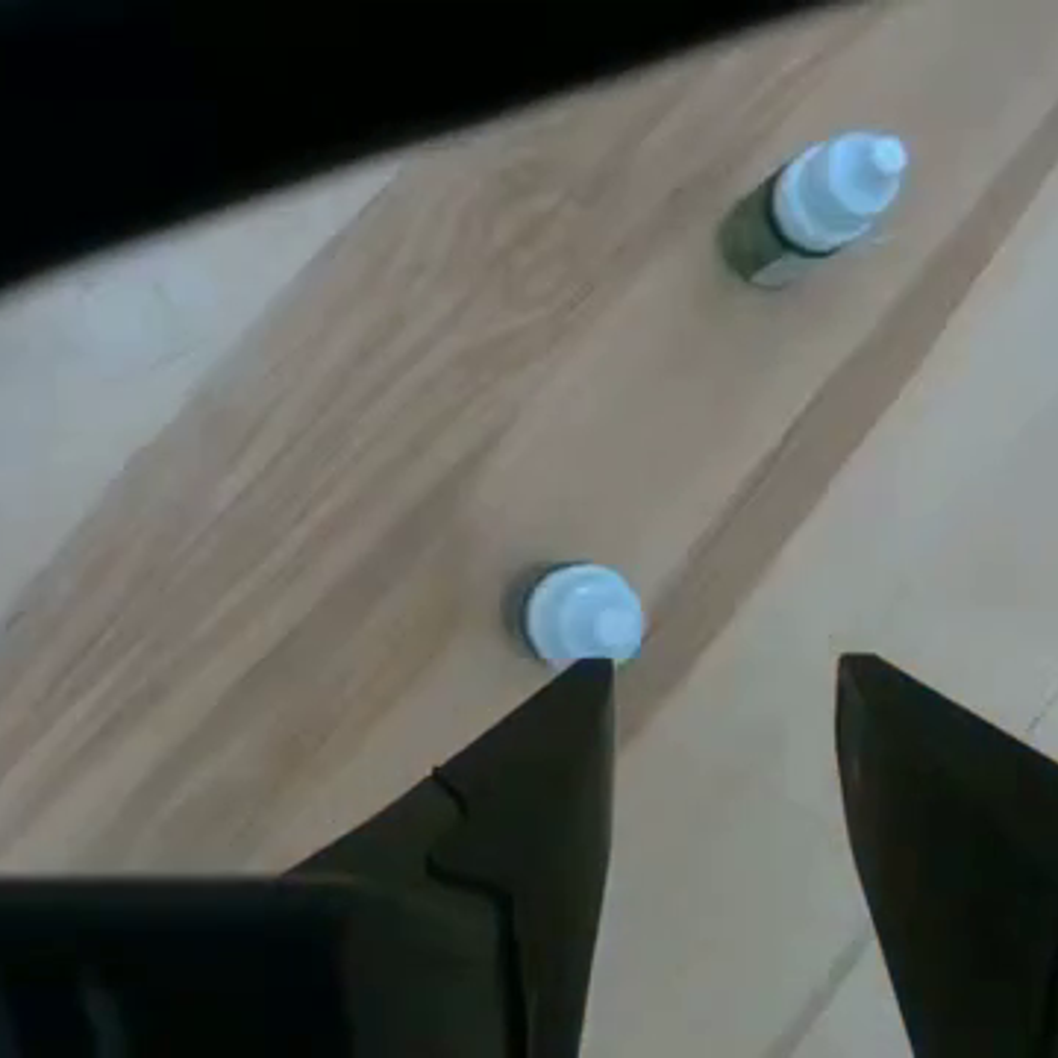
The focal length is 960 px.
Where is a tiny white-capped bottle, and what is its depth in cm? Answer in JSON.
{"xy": [821, 204], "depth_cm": 16.2}
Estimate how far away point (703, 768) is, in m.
0.19
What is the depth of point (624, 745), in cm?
18.8
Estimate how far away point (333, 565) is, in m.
0.17
